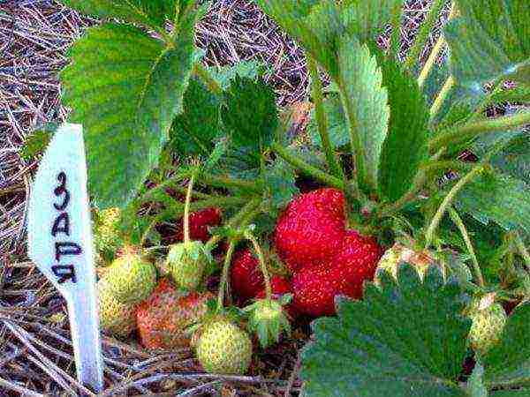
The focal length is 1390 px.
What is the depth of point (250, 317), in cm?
59.8
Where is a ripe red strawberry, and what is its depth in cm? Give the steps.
Position in the image: (336, 276)
Opposite edges: (295, 309), (376, 243)
Apparent size = √((376 − 295)² + (309 − 243)²) = 104 px
Physical size ≈ 4.7 cm
Distance from the camera = focal length × physical size ÷ apparent size = 1390 × 4.7 ÷ 104 = 62.8 cm
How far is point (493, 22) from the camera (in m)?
0.51
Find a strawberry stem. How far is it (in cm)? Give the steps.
Position in the image: (322, 119)
Opposite edges: (308, 56), (336, 176)
Apparent size = √((336 − 308)² + (176 − 56)²) = 123 px
Physical size ≈ 5.7 cm
Distance from the camera = focal length × physical size ÷ apparent size = 1390 × 5.7 ÷ 123 = 64.4 cm
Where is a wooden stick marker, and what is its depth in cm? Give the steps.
Position in the image: (67, 243)
Opposite edges: (56, 132), (94, 389)
Apparent size = √((94 − 56)² + (389 − 132)²) = 260 px
Physical size ≈ 10.6 cm
Distance from the camera = focal length × physical size ÷ apparent size = 1390 × 10.6 ÷ 260 = 56.7 cm
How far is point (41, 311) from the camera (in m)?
0.67
